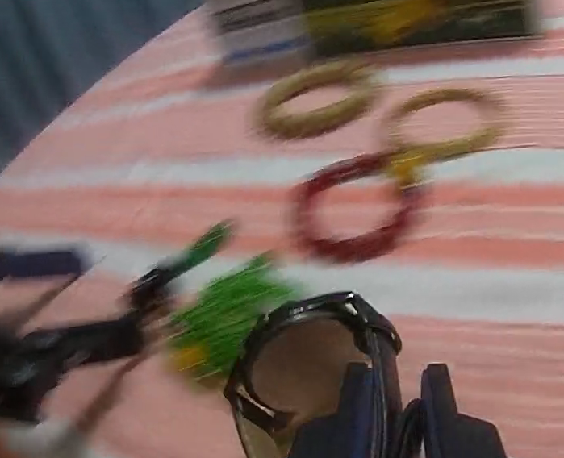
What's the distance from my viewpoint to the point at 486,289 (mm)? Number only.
165
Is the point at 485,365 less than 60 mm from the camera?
nope
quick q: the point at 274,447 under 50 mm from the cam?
nope
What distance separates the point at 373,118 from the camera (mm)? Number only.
288
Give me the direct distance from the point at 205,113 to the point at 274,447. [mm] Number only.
309
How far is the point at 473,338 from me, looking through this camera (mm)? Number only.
153
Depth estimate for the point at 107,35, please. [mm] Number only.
1642
